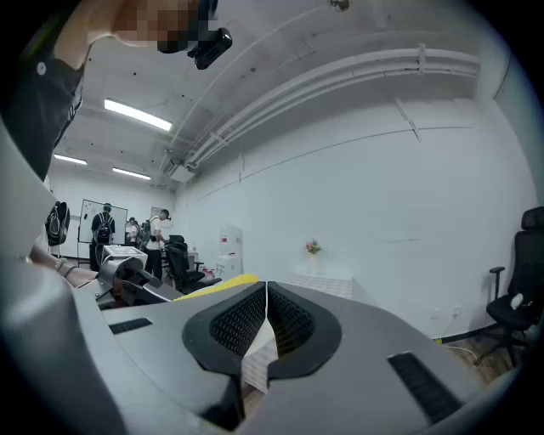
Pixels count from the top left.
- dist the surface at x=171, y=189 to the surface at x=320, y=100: 521 centimetres.
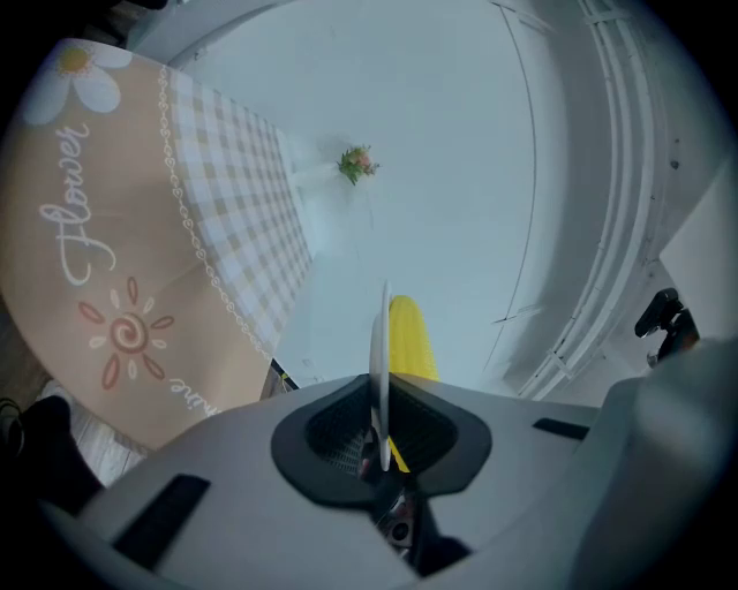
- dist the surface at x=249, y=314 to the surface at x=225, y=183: 26 centimetres.
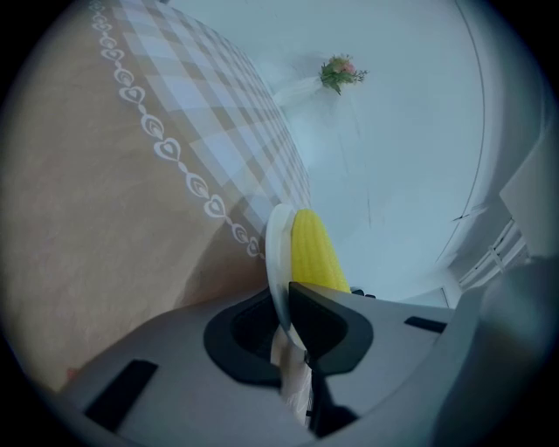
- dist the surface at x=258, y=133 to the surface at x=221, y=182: 15 centimetres.
